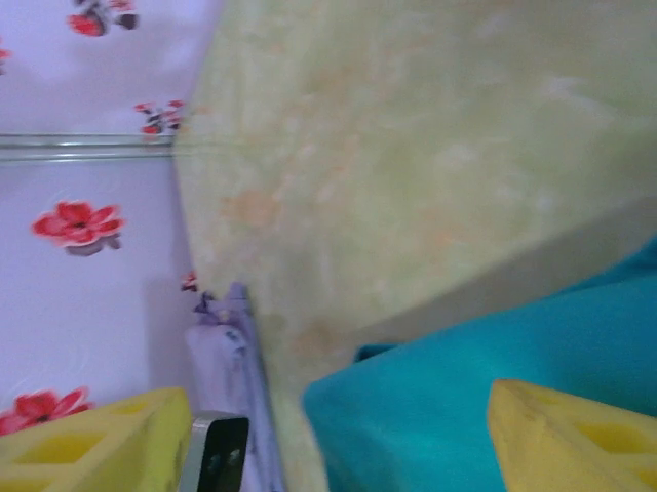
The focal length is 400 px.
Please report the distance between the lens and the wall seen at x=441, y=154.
Around 16.2 cm.
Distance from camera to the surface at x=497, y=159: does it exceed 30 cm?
No.
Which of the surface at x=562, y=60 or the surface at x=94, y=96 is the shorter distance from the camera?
The surface at x=562, y=60.
